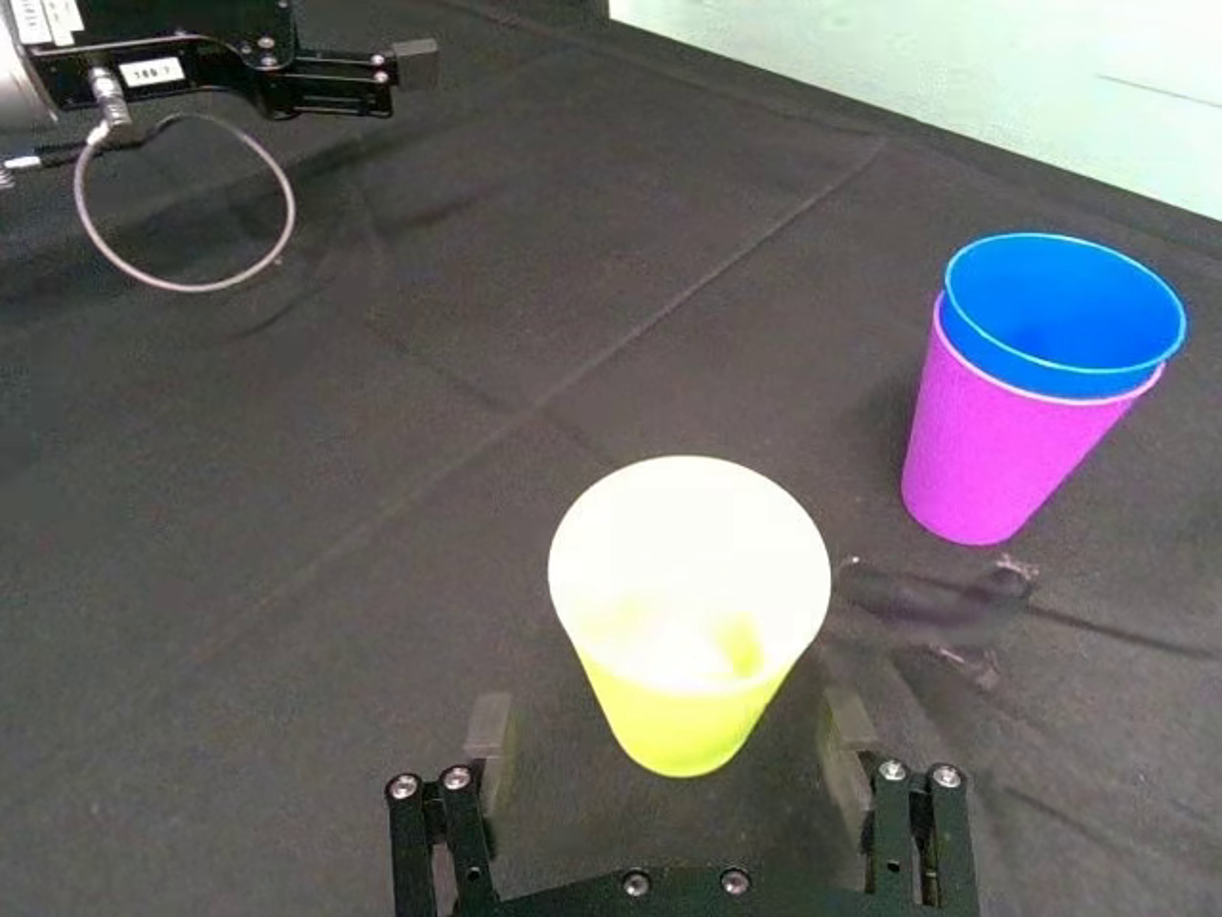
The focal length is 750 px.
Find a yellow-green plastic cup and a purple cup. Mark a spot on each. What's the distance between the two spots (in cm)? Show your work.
Yellow-green plastic cup: at (690, 572), depth ≈ 20.8 cm
Purple cup: at (995, 447), depth ≈ 22.4 cm
Gap in the image plane ≈ 9.9 cm
Depth gap = 22.4 - 20.8 = 1.6 cm
Total distance = √(gap in the image plane² + depth gap²) = √(9.9² + 1.6²) = 10.0 cm
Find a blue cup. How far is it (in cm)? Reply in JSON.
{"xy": [1058, 316], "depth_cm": 24.3}
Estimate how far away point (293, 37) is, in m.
0.30
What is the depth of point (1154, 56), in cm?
58.4
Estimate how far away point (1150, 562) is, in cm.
26.3
